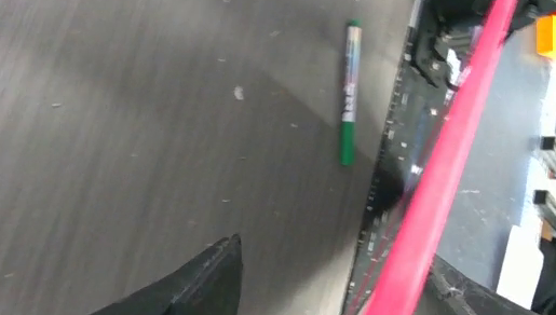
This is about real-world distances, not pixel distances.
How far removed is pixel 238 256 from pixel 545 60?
961 millimetres

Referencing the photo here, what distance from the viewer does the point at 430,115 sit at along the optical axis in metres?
0.57

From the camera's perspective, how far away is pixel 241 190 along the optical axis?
36.7 centimetres

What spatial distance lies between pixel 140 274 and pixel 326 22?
0.28m

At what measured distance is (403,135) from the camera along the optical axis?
1.730ft

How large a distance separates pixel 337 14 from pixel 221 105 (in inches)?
6.55

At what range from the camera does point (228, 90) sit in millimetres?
360

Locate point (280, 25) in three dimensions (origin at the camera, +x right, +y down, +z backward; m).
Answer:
(0.003, -0.109, -0.399)

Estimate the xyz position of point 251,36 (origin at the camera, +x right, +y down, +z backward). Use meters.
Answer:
(-0.020, -0.094, -0.377)

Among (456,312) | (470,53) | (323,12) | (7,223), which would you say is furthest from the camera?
(470,53)

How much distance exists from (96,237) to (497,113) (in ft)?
2.10

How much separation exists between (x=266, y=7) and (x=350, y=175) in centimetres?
17.6

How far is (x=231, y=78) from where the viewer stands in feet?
1.19

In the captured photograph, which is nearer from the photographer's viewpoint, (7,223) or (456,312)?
(456,312)

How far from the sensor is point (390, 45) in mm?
512

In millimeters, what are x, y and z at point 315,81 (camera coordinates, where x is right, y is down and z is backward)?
(35, -68, -427)

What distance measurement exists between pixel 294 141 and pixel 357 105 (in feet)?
0.33

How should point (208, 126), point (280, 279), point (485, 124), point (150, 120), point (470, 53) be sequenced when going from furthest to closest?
1. point (485, 124)
2. point (470, 53)
3. point (280, 279)
4. point (208, 126)
5. point (150, 120)

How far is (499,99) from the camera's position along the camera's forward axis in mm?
731

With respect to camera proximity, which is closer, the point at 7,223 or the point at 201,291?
the point at 201,291

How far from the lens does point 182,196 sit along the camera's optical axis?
1.090 feet

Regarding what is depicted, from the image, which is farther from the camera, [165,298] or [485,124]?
[485,124]

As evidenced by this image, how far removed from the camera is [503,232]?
29.26 inches
